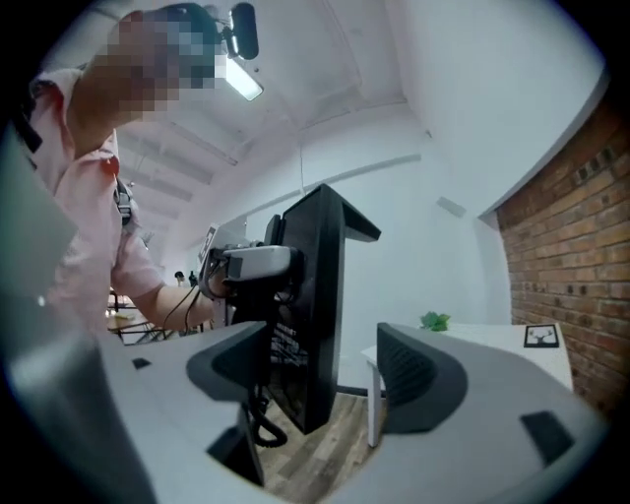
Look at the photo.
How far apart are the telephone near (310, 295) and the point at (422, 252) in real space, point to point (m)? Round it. 1.24 m
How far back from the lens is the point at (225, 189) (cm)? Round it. 251 cm
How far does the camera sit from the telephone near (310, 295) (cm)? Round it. 10 cm
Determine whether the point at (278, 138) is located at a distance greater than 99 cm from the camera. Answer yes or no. Yes
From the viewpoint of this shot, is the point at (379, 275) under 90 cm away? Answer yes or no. No
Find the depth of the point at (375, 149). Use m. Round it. 1.28 m
